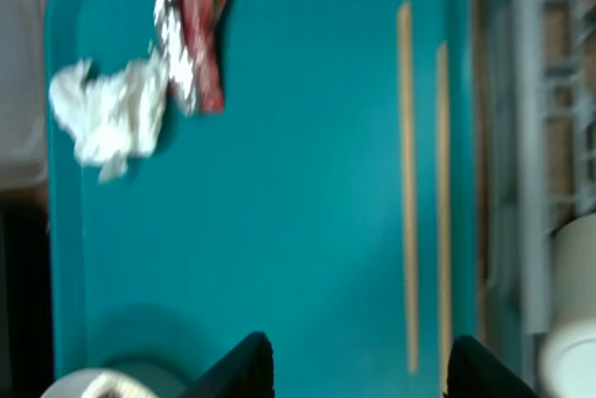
Q: After going 140 millimetres forward, am I still short of the chopstick at 406,48? Yes or no?
A: Yes
Q: Please say if the chopstick at 406,48 is on the left or right of the tool.
A: Right
Q: In the eye-in-hand camera, how far vertically is the chopstick at 406,48 from the gripper's approach line? I need it in mm. Say it as you would aloud.
A: Thirty-eight millimetres up
